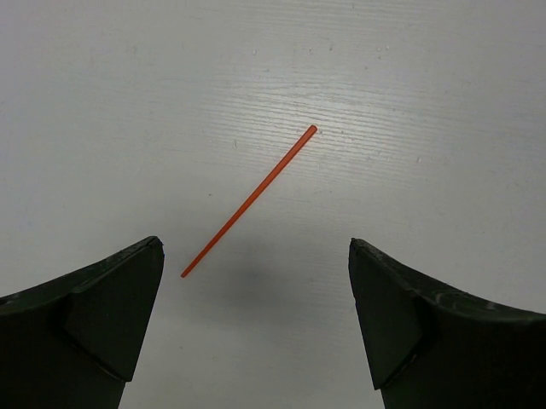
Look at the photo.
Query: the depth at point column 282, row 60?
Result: Approx. 0.30 m
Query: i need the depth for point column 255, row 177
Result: Approx. 0.31 m
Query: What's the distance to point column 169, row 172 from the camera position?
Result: Approx. 0.31 m
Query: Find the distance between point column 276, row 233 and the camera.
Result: Approx. 0.31 m
